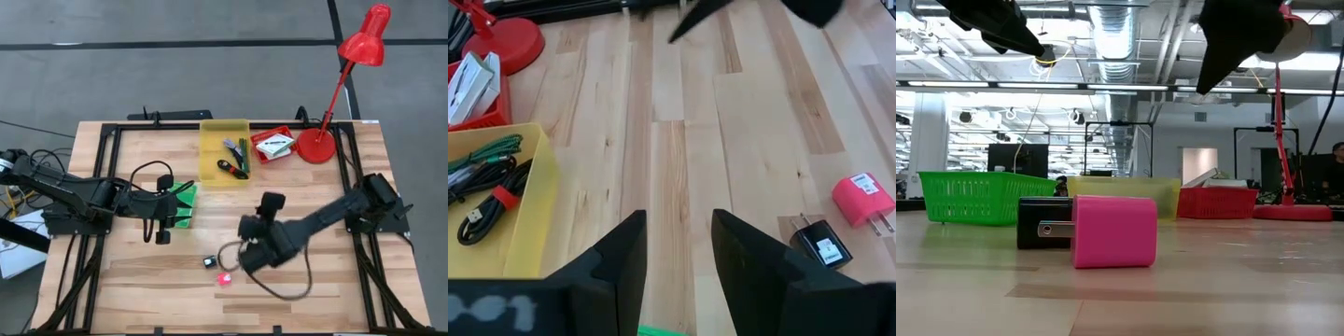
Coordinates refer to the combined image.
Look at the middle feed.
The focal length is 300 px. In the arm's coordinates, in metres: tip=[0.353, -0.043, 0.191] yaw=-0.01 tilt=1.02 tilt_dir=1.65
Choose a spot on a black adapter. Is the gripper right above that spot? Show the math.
Black adapter: pixel (821, 244)
Where the gripper would land: (696, 330)
Offset right in the picture ≈ 0.110 m
Offset up in the picture ≈ 0.056 m
Picture right, in the arm's axes = (cos(yaw), sin(yaw)) = (cos(-0.01), sin(-0.01)) = (1.000, -0.010)
Picture up, in the arm's axes = (-sin(yaw), cos(yaw)) = (0.010, 1.000)
Move = offset right · picture right + offset up · picture up = 0.110 · (1.000, -0.010) + 0.056 · (0.010, 1.000) = (0.111, 0.055) m
Goal = tip + move = (0.353, -0.043) + (0.111, 0.055) = (0.464, 0.012) m
Length of the move = √(0.111² + 0.055²) = 0.124 m
Lined up (within 0.02 m)? 0.124 ≥ 0.02, so no
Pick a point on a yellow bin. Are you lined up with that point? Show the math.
Yellow bin: pixel (531, 177)
Where the gripper would land: (696, 330)
Offset right in the picture ≈ -0.155 m
Offset up in the picture ≈ 0.131 m
Picture right, in the arm's axes = (cos(yaw), sin(yaw)) = (cos(-0.01), sin(-0.01)) = (1.000, -0.010)
Picture up, in the arm's axes = (-sin(yaw), cos(yaw)) = (0.010, 1.000)
Move = offset right · picture right + offset up · picture up = -0.155 · (1.000, -0.010) + 0.131 · (0.010, 1.000) = (-0.154, 0.133) m
Goal = tip + move = (0.353, -0.043) + (-0.154, 0.133) = (0.199, 0.090) m
Length of the move = √((-0.154)² + 0.133²) = 0.203 m
Lined up (within 0.02 m)? 0.203 ≥ 0.02, so no
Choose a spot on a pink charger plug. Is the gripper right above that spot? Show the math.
Pink charger plug: pixel (862, 198)
Where the gripper would land: (696, 330)
Offset right in the picture ≈ 0.159 m
Offset up in the picture ≈ 0.097 m
Picture right, in the arm's axes = (cos(yaw), sin(yaw)) = (cos(-0.01), sin(-0.01)) = (1.000, -0.010)
Picture up, in the arm's axes = (-sin(yaw), cos(yaw)) = (0.010, 1.000)
Move = offset right · picture right + offset up · picture up = 0.159 · (1.000, -0.010) + 0.097 · (0.010, 1.000) = (0.160, 0.095) m
Goal = tip + move = (0.353, -0.043) + (0.160, 0.095) = (0.513, 0.052) m
Length of the move = √(0.160² + 0.095²) = 0.186 m
Lined up (within 0.02 m)? 0.186 ≥ 0.02, so no
